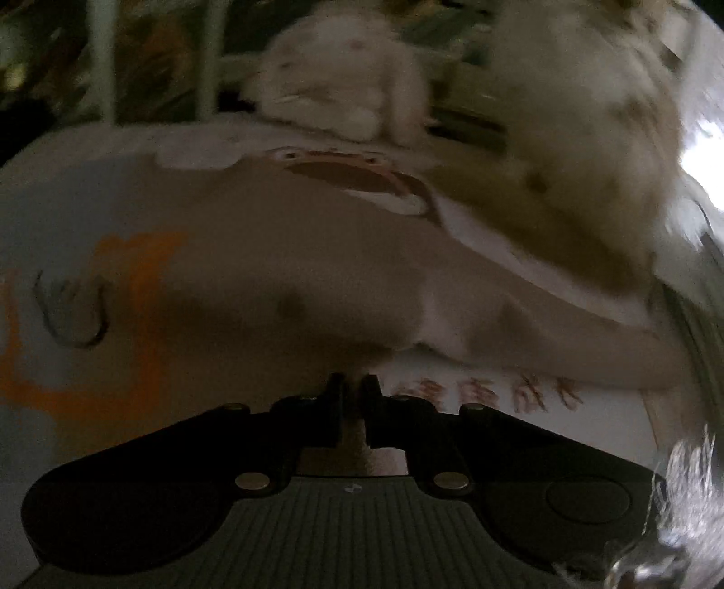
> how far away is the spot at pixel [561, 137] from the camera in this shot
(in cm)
Somewhere near 23.8 centimeters.
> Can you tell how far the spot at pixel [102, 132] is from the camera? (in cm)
Roughly 35.5 centimeters.
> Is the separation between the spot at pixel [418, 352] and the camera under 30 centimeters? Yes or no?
yes
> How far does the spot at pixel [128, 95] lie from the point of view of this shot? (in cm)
35.0 centimeters from the camera.
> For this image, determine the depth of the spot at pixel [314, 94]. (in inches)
It's roughly 13.3 inches from the lens.
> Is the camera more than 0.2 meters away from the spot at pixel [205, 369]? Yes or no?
no
